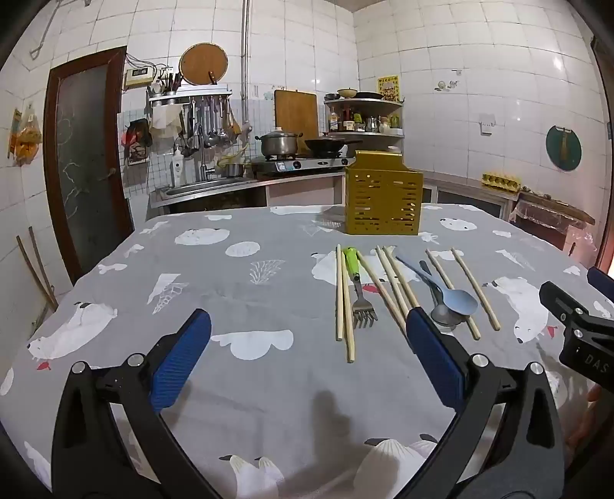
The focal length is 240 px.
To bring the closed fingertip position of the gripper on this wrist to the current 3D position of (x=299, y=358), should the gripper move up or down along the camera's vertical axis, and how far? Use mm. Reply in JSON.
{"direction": "down", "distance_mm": 65}

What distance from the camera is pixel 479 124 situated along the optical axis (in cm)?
136.2

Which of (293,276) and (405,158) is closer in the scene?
(293,276)

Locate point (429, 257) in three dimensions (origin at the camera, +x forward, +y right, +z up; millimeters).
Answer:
(364, 207, -21)

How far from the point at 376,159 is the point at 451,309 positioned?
36.3 cm

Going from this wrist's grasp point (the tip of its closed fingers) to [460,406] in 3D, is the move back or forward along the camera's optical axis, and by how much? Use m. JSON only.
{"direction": "back", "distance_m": 0.081}

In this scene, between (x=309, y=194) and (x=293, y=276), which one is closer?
(x=293, y=276)

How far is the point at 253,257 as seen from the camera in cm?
37.8

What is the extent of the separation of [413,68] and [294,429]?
99.99 inches

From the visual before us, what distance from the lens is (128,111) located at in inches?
41.33

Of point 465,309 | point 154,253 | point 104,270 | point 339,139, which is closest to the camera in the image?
point 465,309

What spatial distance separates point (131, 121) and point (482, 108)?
2.590m

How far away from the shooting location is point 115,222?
1236 mm

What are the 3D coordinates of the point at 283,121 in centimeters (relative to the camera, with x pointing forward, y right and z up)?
(177.2, -19.5, 101.8)

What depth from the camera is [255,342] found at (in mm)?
209

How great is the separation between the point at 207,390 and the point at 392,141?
2400 millimetres

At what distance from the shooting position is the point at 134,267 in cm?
33.0

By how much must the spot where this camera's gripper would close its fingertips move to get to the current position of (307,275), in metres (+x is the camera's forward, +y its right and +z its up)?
(0.195, 0.001, -0.007)

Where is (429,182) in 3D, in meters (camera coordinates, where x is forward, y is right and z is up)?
(1.398, 0.815, 0.415)

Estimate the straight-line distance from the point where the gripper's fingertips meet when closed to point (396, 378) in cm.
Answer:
11.0

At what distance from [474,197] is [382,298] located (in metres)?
1.331

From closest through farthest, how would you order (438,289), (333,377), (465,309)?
(333,377) → (465,309) → (438,289)

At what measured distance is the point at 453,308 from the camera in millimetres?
232

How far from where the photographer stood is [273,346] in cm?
20.5

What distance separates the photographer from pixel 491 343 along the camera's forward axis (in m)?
0.175

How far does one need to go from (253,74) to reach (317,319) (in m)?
1.945

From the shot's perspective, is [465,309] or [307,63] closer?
[465,309]
